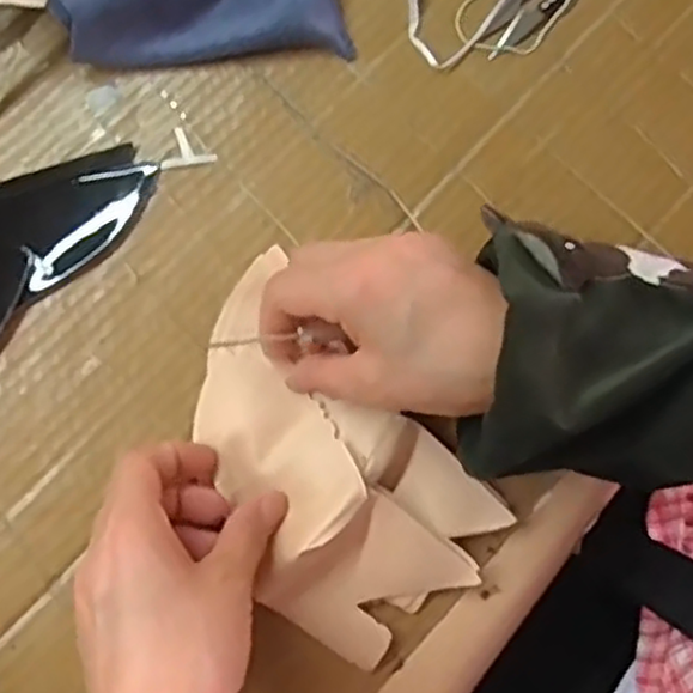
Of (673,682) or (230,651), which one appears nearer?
(230,651)

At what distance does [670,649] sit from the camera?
1.326ft

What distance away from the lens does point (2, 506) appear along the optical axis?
1.342 ft

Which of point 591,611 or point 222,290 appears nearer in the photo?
point 222,290

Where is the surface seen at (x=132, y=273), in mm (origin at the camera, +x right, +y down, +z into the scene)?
(-108, -38, 417)

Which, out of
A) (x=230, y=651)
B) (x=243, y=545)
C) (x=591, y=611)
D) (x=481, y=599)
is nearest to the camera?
(x=230, y=651)

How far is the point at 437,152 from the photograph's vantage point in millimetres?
419

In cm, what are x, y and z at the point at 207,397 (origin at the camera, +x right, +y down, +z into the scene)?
(-6.6, 2.2, 40.7)

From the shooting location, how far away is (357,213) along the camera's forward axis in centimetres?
41.7

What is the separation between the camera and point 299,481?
393 millimetres

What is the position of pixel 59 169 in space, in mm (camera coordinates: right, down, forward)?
(-147, -91, 415)

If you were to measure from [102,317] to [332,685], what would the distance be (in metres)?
0.20

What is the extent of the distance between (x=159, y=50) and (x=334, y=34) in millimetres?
92

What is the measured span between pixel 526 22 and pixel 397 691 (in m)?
0.33

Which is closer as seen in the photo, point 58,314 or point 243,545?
point 243,545

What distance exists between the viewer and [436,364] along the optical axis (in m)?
0.33

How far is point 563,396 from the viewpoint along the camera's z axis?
309 millimetres

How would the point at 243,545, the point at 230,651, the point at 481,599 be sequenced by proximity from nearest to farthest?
the point at 230,651 → the point at 243,545 → the point at 481,599

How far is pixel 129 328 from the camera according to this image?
416mm

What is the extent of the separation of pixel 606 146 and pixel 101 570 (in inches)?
12.02

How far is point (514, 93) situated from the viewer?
1.389 feet

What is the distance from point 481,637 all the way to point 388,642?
0.142 ft

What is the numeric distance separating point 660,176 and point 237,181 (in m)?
0.22
